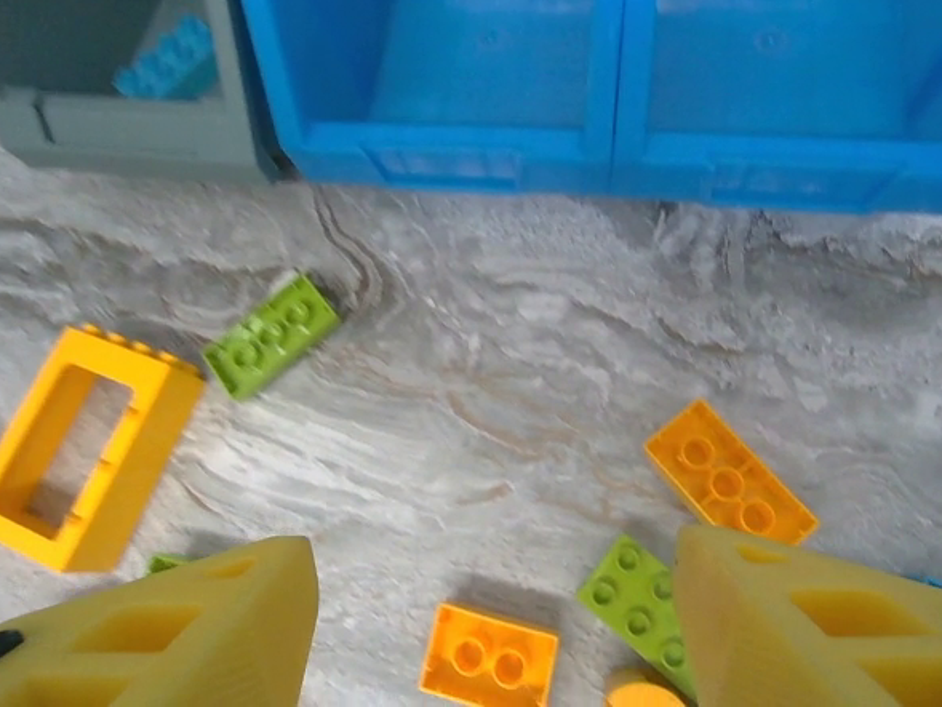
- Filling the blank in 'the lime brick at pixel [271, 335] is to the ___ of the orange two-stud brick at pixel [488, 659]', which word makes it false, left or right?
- Right
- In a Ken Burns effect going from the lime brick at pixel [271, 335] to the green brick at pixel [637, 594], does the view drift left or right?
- Right
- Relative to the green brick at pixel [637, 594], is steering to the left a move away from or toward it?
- Away from
